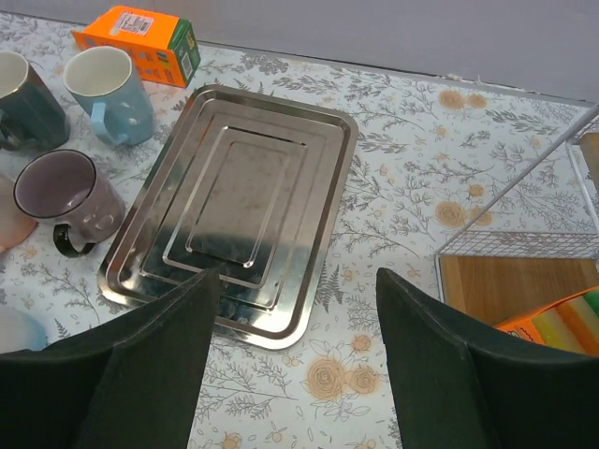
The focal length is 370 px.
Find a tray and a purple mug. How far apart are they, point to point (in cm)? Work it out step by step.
Tray: at (240, 195), depth: about 49.6 cm
Purple mug: at (61, 189), depth: about 45.4 cm
Offset in the image plane: about 21.7 cm
Depth offset = 49.6 - 45.4 = 4.2 cm
Straight-line distance = sqrt(offset in the image plane^2 + depth offset^2) = sqrt(21.7^2 + 4.2^2) = 22.1 cm
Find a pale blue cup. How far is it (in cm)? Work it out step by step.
Location: (100, 77)
Edge pixels: (85, 110), (140, 82)
Size in pixels = sqrt((140 - 85)^2 + (110 - 82)^2) = 62 px
True size: about 7.3 cm
Depth = focal length * true size / size in pixels = 370 * 7.3 / 62 = 43.6 cm
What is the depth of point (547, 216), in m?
0.488
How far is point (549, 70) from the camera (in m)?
0.559
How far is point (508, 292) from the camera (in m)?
0.429
